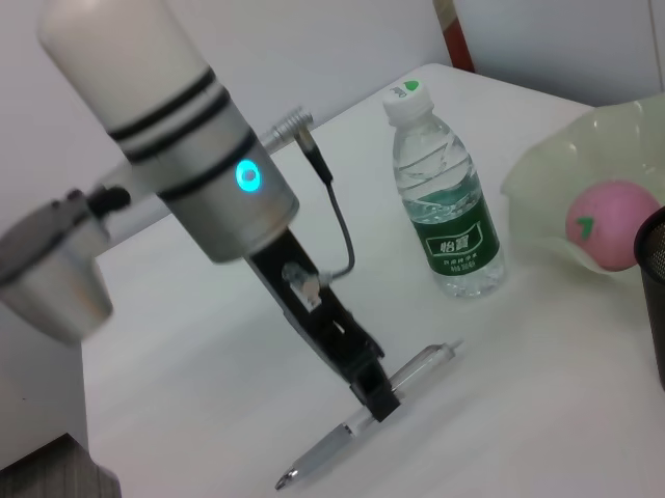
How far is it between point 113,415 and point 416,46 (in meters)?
0.667

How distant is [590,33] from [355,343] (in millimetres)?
472

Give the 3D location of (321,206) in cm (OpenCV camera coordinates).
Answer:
(-2.1, -5.1, 74.1)

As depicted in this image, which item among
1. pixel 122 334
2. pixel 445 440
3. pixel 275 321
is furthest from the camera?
pixel 122 334

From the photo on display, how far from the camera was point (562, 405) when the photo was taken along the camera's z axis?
0.404 metres

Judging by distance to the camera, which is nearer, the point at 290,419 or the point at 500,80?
the point at 290,419

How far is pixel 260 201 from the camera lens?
324 mm

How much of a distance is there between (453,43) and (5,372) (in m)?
0.817

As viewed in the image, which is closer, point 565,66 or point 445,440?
point 445,440

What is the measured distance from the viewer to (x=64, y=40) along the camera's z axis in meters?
0.276

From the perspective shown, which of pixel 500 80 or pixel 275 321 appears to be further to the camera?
pixel 500 80

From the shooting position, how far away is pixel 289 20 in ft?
2.828

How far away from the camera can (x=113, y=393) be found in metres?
0.610

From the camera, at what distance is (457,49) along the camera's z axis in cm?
96.7

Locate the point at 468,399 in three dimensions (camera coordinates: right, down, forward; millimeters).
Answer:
(89, 103, 436)

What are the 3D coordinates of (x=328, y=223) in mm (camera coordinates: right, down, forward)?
(-12, -30, 703)

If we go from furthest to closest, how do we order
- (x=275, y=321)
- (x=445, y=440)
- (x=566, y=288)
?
(x=275, y=321) → (x=566, y=288) → (x=445, y=440)

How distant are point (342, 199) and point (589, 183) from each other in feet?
0.931

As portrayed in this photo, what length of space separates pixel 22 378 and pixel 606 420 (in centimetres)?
82.7

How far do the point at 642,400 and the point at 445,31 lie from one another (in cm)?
70.6

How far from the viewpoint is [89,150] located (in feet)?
2.750

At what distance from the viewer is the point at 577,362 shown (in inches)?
16.72

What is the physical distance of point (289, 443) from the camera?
47.0cm
